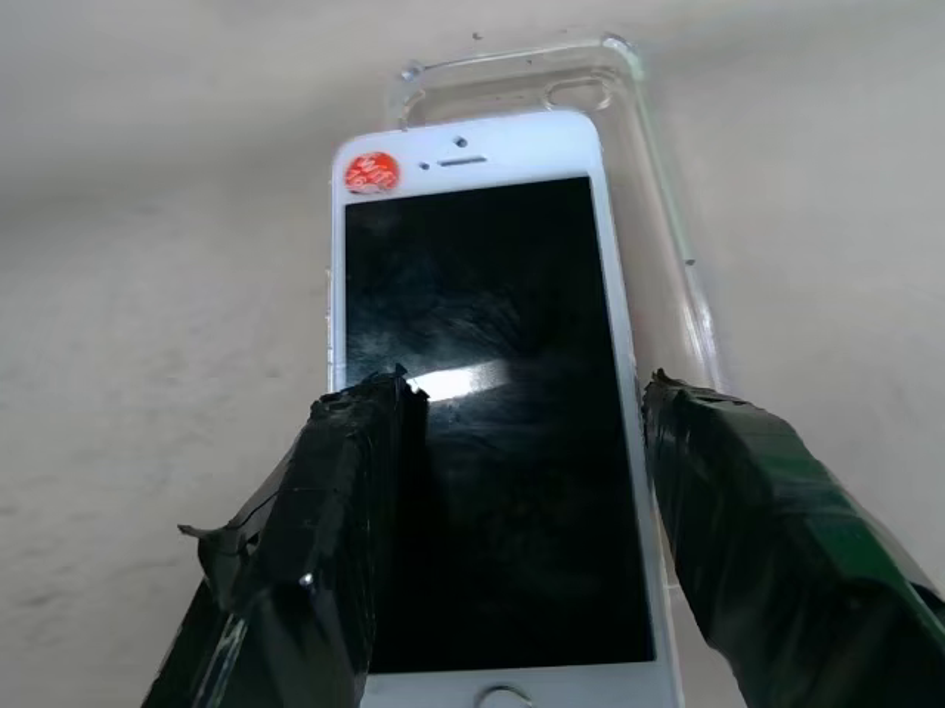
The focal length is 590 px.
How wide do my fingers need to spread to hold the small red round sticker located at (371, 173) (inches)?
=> 0.5 inches
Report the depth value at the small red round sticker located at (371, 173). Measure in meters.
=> 0.121 meters
